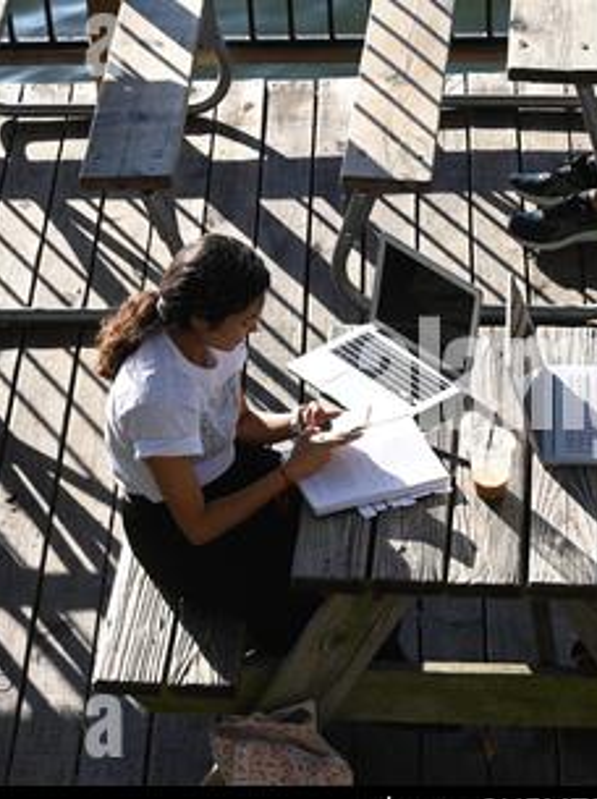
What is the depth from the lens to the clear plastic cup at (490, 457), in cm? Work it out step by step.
Edges: (489, 419), (489, 501)
Actual size across the view ≈ 17.2 cm
Apparent size = 501 − 419 = 82 px
Focal length ≈ 1830 px
Depth = focal length × actual size / apparent size = 1830 × 17.2 / 82 = 383.9 cm
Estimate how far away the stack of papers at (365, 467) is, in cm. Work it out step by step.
Edges: (299, 488), (437, 456)
Actual size across the view ≈ 29.3 cm
Apparent size = √((437 − 299)² + (488 − 456)²) = 142 px
Depth = focal length × actual size / apparent size = 1830 × 29.3 / 142 = 377.6 cm
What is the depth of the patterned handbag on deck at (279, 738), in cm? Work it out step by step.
Edges: (203, 780), (354, 782)
Actual size across the view ≈ 31.7 cm
Apparent size = √((354 − 203)² + (782 − 780)²) = 151 px
Depth = focal length × actual size / apparent size = 1830 × 31.7 / 151 = 384.2 cm
